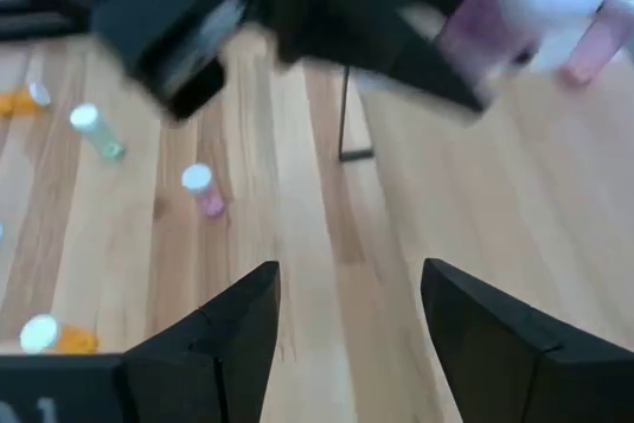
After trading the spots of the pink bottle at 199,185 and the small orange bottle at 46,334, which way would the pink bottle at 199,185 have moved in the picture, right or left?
left
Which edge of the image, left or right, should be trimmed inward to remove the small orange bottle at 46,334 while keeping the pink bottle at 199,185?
left
